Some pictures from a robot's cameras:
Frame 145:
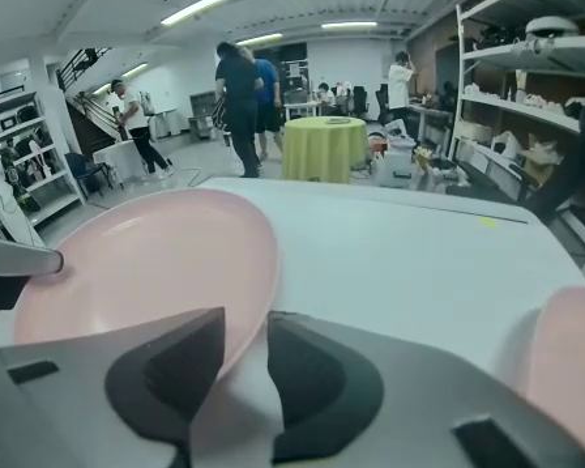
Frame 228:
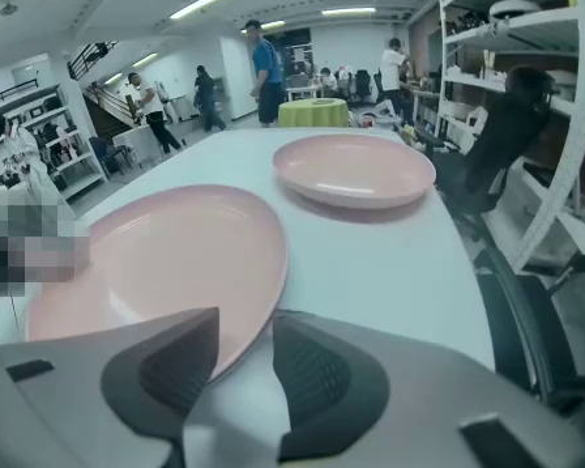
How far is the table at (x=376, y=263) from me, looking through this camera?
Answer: 0.20 m
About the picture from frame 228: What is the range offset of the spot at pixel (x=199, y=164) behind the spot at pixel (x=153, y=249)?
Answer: 0.26 m
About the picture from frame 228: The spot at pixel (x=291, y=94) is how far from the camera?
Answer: 3.67 m
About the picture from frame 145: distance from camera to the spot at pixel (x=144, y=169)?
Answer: 2.62 m
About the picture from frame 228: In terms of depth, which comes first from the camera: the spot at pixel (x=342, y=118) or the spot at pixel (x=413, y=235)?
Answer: The spot at pixel (x=413, y=235)
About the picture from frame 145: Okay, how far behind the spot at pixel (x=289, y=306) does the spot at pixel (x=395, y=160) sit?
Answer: 1.56 m
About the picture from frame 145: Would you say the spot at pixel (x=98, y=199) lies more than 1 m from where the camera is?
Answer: Yes
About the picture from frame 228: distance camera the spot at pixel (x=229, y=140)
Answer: 0.54 m
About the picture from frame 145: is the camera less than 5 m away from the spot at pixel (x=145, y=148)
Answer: Yes
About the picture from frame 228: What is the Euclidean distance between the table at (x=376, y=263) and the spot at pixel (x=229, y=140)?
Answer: 0.54 m
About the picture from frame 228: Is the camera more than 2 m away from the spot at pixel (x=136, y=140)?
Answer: Yes
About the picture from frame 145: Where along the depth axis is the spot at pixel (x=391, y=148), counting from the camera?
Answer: 1.77 m
